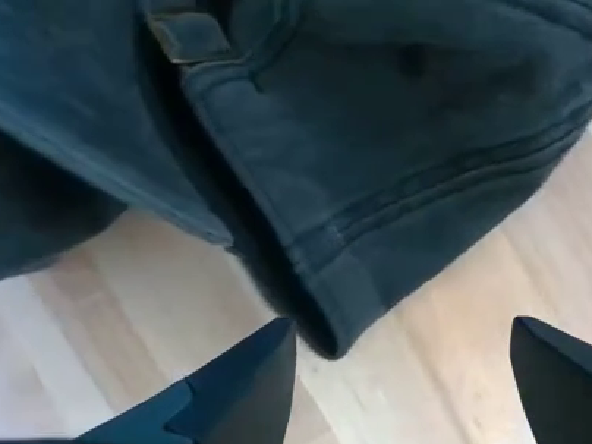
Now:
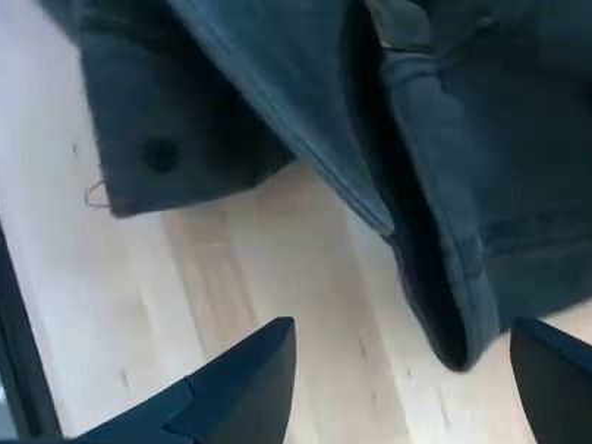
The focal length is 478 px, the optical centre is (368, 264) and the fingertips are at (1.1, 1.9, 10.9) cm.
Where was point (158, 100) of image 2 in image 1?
out of view
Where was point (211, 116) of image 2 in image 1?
[22, 176]
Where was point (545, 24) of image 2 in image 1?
[323, 5]
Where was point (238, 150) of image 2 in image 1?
[66, 200]
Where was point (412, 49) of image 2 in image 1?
[209, 58]
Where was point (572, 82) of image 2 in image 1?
[384, 54]
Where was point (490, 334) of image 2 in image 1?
[364, 316]
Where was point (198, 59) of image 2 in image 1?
out of view
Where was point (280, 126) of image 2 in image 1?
[78, 167]
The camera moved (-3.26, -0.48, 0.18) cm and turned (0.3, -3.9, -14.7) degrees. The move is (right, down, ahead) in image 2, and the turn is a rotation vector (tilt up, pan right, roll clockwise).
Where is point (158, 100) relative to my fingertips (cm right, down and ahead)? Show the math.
In image 1: out of view, so can't triangulate
Depth by eye ≈ 12.3 cm
Right of the camera = (x - centre x) * depth / focal length = (158 - 368) * 12.3 / 478 = -5.4 cm
Down from the camera = (y - centre y) * depth / focal length = (100 - 264) * 12.3 / 478 = -4.2 cm
Offset = (right, down, depth) - fingertips = (-5.4, -4.2, 12.3) - (1.1, 1.9, 10.9) = (-6.5, -6.1, 1.4) cm
Between the fingers? no
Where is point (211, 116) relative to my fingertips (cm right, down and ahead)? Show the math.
In image 1: (22, 176)
Lens distortion: small
With the camera's turn undone = (22, 176) rotated by (-0.3, 3.9, 14.7) degrees = (101, 105)
Disparity in x = 101 - 211 = -110 px
Pixels from centre = 101 - 368 = -267 px
Depth = (focal length * move right - pixels from centre * move ahead) / disparity = (478 * (-3.26) - (-267) * 0.18) / (-110) = (-1558.28 - (-48.06)) / (-110) = -1510.22 / (-110) = 13.7 cm
Right of the camera = (x - centre x) * depth / focal length = (211 - 368) * 13.7 / 478 = -4.5 cm
Down from the camera = (y - centre y) * depth / focal length = (116 - 264) * 13.7 / 478 = -4.2 cm
Offset = (right, down, depth) - fingertips = (-4.5, -4.2, 13.7) - (1.1, 1.9, 10.9) = (-5.6, -6.1, 2.8) cm
Between the fingers? no
